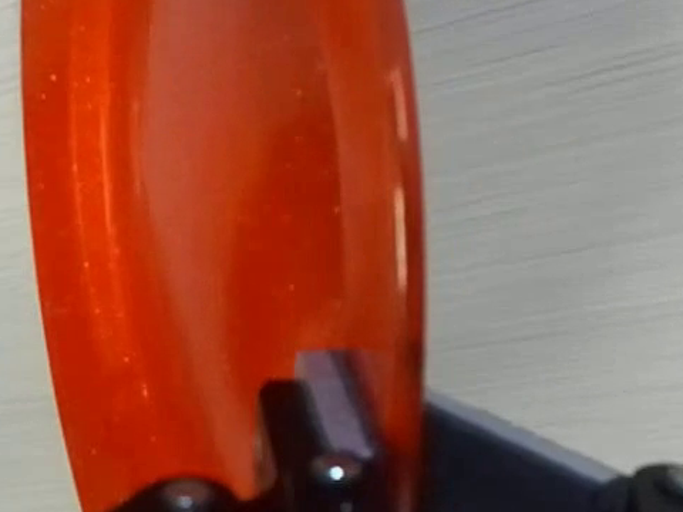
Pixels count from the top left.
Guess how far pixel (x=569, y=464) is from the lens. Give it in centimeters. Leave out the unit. 13.5
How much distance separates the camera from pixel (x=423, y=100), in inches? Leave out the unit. 14.3
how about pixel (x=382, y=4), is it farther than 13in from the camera no
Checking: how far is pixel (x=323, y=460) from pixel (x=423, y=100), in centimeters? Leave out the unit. 24.9
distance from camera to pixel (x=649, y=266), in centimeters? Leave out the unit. 39.1
